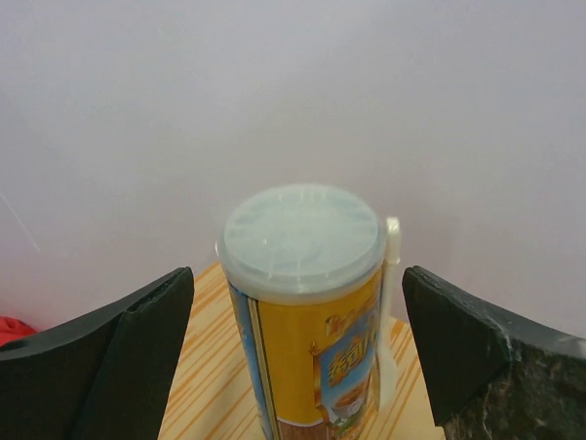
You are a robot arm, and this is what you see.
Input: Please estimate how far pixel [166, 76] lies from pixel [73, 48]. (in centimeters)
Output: That's roughly 8.5 cm.
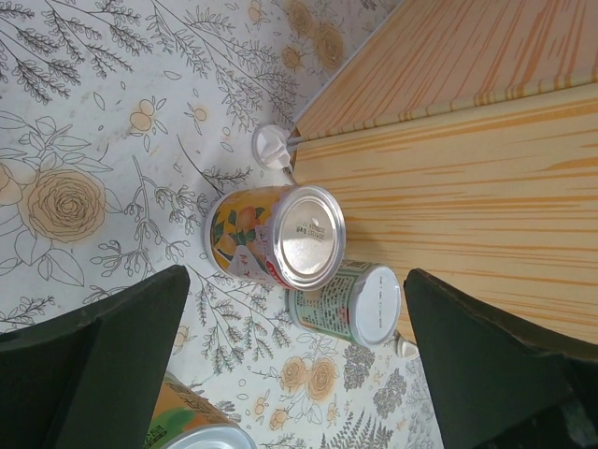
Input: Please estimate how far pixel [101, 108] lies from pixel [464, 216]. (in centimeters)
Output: That's roughly 23.1 cm.
